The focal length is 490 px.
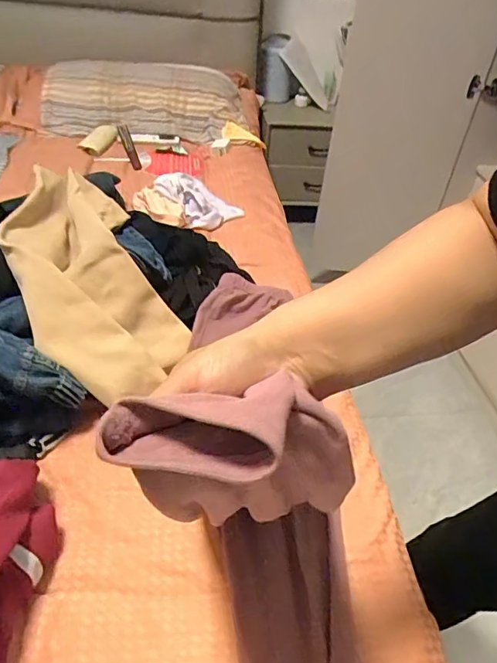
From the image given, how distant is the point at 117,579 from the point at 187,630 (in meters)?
0.102

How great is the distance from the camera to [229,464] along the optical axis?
9.67 inches

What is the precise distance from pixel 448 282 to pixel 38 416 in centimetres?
57.4

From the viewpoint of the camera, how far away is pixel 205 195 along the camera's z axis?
125.7 centimetres

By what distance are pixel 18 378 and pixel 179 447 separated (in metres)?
0.458

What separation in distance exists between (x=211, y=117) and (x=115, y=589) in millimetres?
1558

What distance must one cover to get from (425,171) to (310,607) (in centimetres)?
141.4

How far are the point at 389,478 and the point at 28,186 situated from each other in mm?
1266

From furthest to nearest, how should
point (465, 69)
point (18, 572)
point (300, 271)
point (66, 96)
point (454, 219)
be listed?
point (66, 96), point (465, 69), point (300, 271), point (18, 572), point (454, 219)

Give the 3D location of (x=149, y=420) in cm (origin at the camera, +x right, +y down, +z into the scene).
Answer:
(-5.3, 4.7, 26.1)

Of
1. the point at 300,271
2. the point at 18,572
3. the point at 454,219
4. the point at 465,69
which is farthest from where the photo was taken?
the point at 465,69

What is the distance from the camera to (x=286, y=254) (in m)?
1.101

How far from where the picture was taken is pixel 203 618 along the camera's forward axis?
0.538 meters

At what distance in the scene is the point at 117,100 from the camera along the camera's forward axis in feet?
6.017

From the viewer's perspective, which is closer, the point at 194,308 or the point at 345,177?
the point at 194,308

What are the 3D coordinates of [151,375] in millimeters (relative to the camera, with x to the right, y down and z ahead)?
(-145, 67, 736)

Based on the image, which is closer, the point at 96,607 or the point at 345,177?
the point at 96,607

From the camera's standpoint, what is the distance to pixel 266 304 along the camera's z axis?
0.899 meters

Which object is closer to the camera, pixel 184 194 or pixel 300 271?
pixel 300 271

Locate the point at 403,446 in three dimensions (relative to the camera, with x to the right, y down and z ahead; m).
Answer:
(0.420, 0.310, 1.322)

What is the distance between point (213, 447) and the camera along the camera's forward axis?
0.841 ft

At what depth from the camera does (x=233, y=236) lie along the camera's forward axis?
3.906 ft

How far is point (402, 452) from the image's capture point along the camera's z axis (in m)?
1.322
